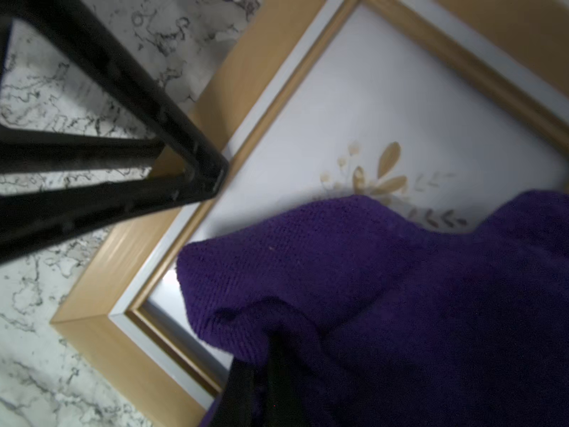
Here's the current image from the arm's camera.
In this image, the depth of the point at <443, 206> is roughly 9 cm.
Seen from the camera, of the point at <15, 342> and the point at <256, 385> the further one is the point at <15, 342>.
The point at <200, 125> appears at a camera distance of 9 cm.
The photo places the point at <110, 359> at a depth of 9 cm.
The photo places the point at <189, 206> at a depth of 9 cm.
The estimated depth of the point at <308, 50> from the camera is 9 cm.
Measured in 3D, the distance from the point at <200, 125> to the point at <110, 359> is 9 cm.
